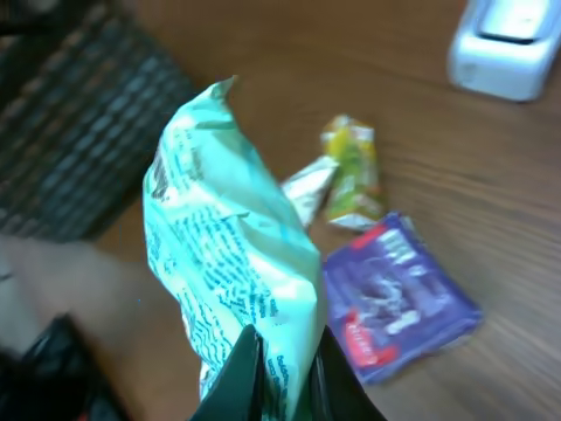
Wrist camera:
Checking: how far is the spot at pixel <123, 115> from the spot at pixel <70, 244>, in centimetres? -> I'd say 32.3 cm.
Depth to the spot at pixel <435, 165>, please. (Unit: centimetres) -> 43.2 cm.
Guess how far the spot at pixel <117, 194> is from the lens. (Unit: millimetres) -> Approximately 622 mm.
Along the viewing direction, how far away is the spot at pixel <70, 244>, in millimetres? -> Somewhere near 711 mm.
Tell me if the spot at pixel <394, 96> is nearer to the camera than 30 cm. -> no
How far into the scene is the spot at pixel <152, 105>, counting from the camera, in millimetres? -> I'd say 542 mm.
